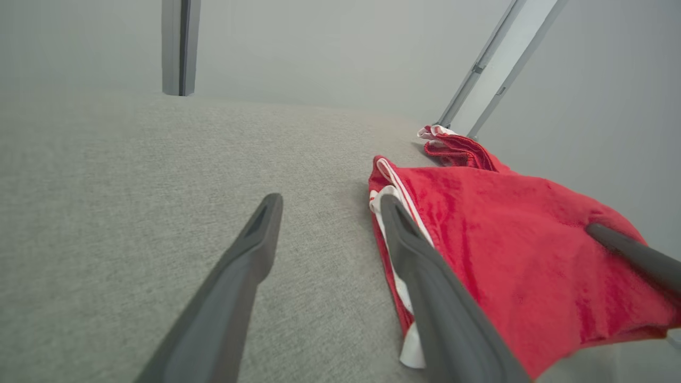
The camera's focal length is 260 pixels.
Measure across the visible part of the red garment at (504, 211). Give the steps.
Real size ≈ 27.2 cm
Endpoints: (440, 137), (617, 342)
Size in pixels = √((617 - 440)² + (342 - 137)²) = 271 px
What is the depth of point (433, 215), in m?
0.211
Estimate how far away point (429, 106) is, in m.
1.096
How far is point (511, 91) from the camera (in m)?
0.877
